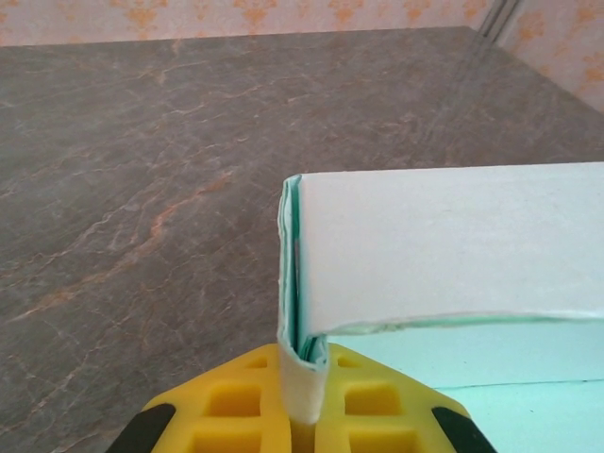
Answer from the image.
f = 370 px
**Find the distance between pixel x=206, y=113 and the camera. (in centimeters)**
36.6 centimeters

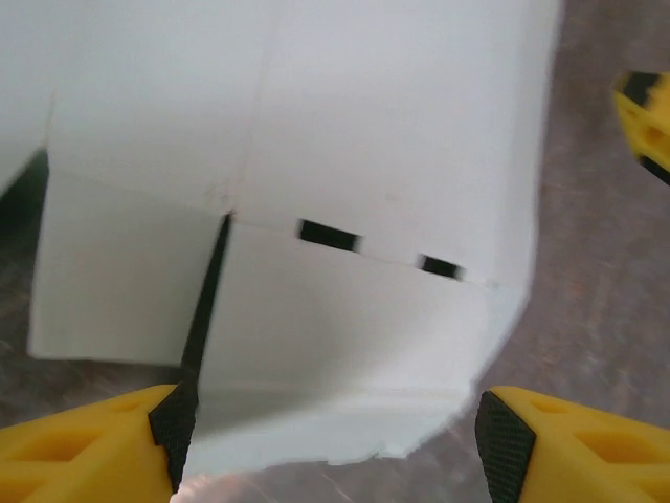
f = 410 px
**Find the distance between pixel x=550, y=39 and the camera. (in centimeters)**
21.6 centimeters

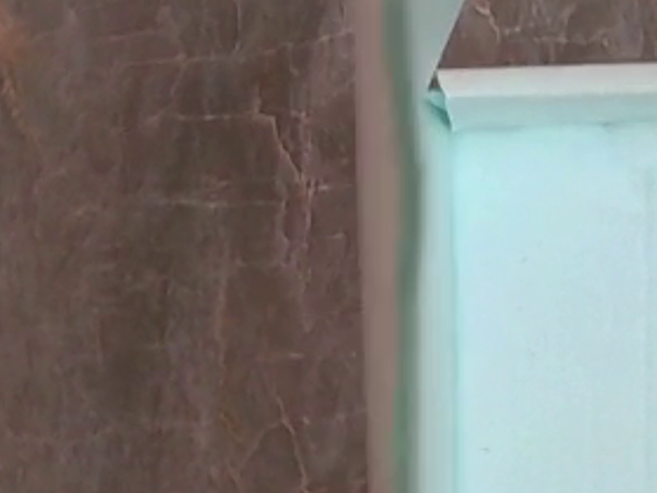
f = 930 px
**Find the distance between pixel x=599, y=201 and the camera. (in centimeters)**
21.7 centimeters

